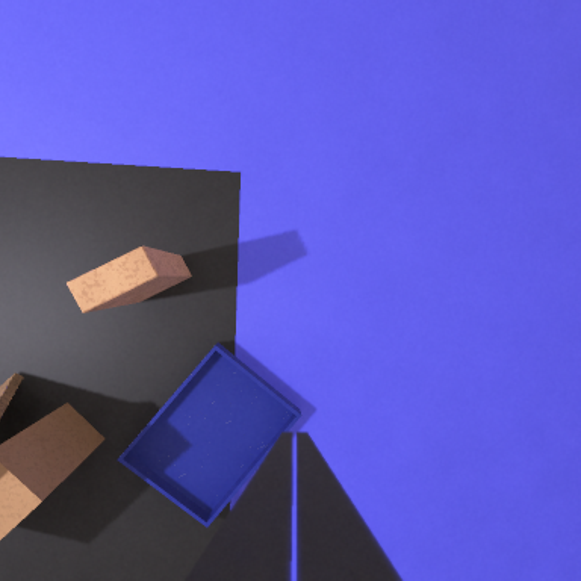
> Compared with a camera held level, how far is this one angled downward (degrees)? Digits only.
86
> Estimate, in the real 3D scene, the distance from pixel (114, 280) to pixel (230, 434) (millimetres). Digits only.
171
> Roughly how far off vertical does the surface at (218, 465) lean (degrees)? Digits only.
90
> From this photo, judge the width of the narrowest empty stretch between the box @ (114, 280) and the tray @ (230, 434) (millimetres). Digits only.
59
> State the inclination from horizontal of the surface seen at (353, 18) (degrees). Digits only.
0
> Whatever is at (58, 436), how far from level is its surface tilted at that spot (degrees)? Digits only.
90
